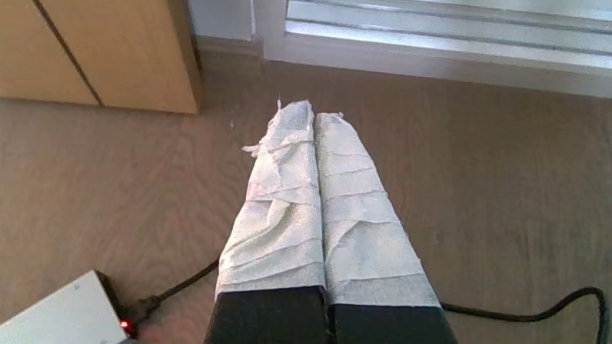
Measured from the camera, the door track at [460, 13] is 830 millimetres away.
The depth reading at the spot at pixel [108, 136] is 778 millimetres.
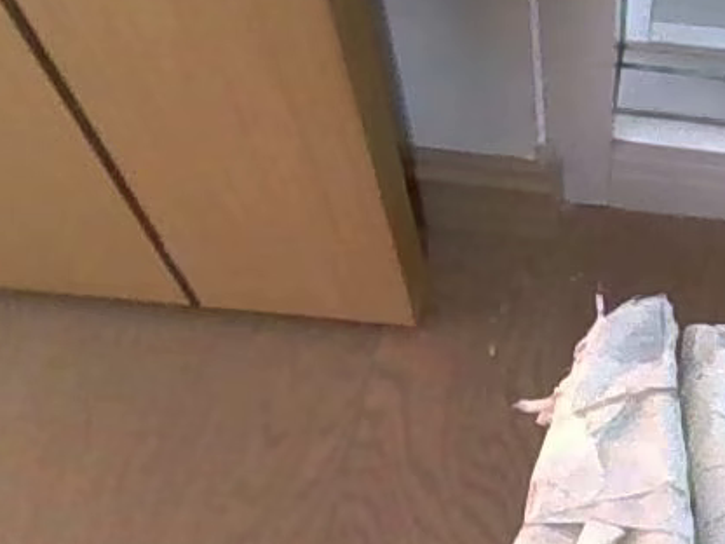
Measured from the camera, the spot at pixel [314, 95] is 600 millimetres away.
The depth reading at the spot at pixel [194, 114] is 636 millimetres.
